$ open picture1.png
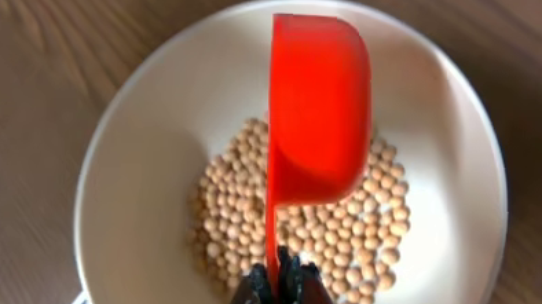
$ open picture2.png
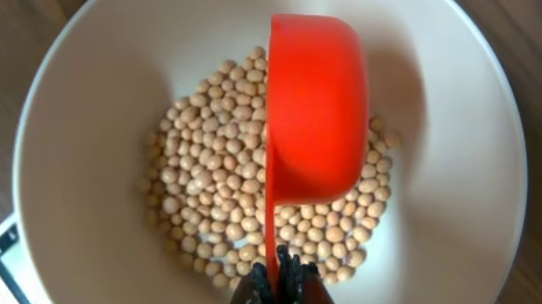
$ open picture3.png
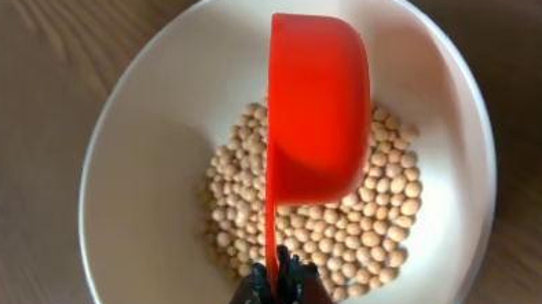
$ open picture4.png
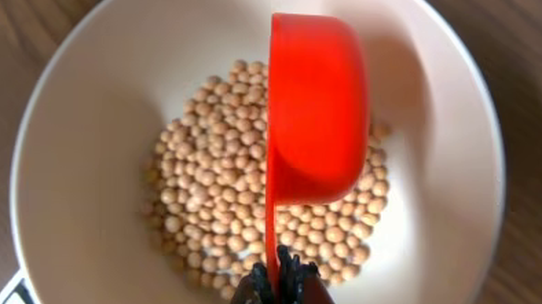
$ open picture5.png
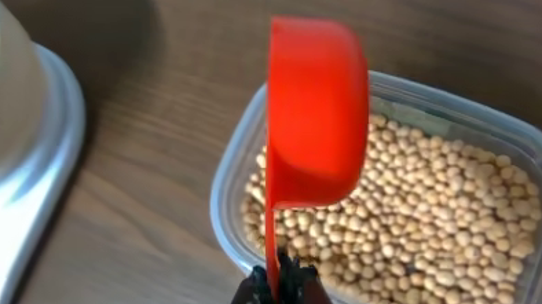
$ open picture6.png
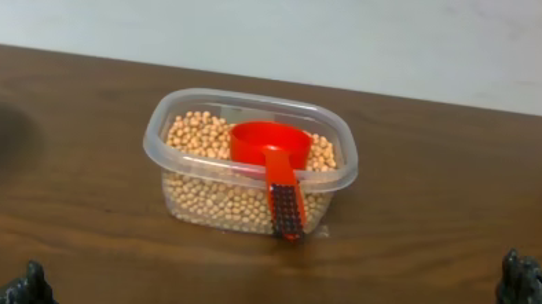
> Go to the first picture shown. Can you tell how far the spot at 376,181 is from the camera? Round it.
~22 centimetres.
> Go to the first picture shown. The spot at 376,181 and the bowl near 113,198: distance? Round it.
~12 centimetres.
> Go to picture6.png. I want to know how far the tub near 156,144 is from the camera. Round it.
~31 centimetres.
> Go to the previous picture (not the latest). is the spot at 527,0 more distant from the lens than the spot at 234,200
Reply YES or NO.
YES.
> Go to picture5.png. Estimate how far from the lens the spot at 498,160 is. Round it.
~22 centimetres.
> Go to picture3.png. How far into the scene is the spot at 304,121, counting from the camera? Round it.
~10 centimetres.
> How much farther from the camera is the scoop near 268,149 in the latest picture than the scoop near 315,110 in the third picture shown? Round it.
22 centimetres.
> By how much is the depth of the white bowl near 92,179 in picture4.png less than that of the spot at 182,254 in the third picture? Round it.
3 centimetres.
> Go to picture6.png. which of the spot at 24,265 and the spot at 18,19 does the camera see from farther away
The spot at 18,19.
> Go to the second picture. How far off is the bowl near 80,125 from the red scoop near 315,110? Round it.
~11 centimetres.
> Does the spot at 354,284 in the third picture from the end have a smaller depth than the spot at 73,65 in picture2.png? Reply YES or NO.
NO.
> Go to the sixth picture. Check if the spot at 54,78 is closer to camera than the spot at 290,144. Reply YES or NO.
NO.
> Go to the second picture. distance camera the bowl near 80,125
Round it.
~17 centimetres.
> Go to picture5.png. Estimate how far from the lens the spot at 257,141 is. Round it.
~24 centimetres.
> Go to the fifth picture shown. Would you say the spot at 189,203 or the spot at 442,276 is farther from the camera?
The spot at 189,203.
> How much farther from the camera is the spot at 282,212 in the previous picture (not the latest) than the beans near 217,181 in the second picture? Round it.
4 centimetres.
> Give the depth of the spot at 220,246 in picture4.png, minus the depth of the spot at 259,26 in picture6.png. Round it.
-38 centimetres.
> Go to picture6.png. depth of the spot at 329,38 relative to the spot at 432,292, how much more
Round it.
~27 centimetres.
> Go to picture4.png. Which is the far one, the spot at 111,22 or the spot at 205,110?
The spot at 205,110.
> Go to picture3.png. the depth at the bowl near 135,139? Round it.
~22 centimetres.
